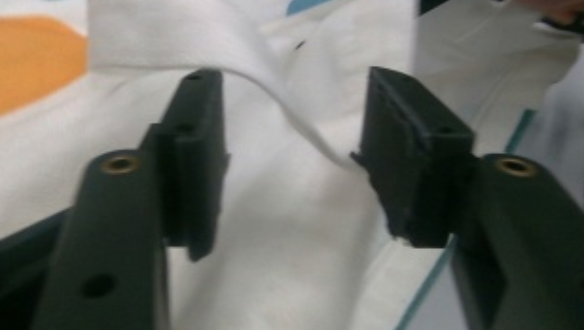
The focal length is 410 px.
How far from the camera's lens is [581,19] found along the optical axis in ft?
0.761

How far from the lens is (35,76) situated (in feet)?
0.620

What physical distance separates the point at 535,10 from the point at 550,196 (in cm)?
20.5

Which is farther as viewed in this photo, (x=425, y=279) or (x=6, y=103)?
(x=425, y=279)

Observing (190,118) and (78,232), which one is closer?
(78,232)

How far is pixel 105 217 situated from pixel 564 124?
1.193 ft

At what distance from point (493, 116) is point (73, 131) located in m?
0.285

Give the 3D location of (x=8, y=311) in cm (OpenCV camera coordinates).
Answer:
(-4.6, 2.4, 6.4)

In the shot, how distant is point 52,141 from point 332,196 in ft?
0.460

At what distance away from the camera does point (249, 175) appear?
22.5cm

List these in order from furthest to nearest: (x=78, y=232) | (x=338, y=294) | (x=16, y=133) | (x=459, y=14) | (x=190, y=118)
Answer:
(x=459, y=14) > (x=338, y=294) > (x=16, y=133) > (x=190, y=118) > (x=78, y=232)

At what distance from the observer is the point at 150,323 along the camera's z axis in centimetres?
5.0

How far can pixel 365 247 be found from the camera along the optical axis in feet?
0.695

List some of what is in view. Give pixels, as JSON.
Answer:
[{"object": "bag strap", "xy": [179, 31]}]

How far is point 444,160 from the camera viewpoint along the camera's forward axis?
81 millimetres

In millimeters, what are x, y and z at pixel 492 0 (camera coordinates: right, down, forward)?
(115, -95, 238)

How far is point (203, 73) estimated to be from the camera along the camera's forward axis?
0.111m

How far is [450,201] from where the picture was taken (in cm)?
8.6
